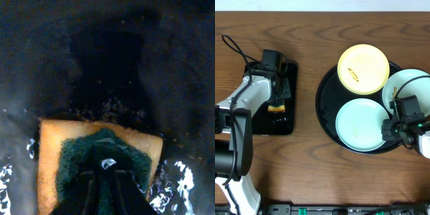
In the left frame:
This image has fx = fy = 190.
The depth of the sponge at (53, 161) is 0.084 m.
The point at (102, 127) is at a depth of 0.083 m.
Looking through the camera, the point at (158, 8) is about 0.087 m away.
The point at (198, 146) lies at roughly 0.098 m from the camera.
